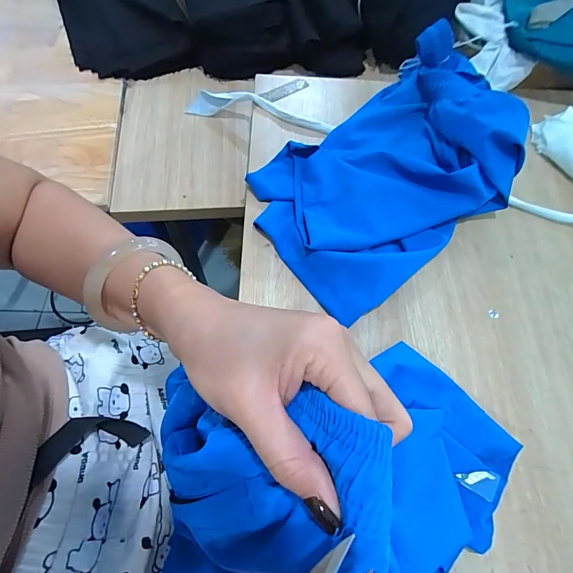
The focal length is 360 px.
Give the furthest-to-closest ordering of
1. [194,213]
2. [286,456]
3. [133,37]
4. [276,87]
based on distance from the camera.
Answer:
[133,37]
[276,87]
[194,213]
[286,456]

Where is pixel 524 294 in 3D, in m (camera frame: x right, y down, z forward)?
(0.289, 0.010, 0.436)

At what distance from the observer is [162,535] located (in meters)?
0.367

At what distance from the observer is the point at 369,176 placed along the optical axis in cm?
46.2

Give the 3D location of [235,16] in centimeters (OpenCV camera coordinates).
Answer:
(-8.3, -44.4, 59.3)

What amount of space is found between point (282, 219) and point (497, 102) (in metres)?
0.296

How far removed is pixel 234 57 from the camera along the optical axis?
625 mm

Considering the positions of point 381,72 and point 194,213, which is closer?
point 194,213

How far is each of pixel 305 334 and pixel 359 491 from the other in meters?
0.063

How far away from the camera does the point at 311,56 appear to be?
62.9 cm

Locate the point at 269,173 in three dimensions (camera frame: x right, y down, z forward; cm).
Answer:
(-2.3, -15.1, 48.1)

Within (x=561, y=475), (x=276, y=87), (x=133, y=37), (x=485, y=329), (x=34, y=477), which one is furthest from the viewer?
(x=133, y=37)

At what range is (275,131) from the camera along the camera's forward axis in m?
0.535

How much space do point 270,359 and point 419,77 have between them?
53.8cm

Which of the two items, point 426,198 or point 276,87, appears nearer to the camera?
point 426,198

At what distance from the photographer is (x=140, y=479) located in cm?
34.6

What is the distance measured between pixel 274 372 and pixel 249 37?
642 mm

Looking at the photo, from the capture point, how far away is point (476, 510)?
0.325 metres

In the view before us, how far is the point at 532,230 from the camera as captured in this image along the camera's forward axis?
0.475 metres

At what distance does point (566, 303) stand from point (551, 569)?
275 mm

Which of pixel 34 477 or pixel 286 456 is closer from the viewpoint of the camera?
pixel 286 456

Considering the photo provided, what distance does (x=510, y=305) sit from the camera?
42.9 cm

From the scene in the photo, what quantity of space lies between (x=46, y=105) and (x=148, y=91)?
0.523 feet
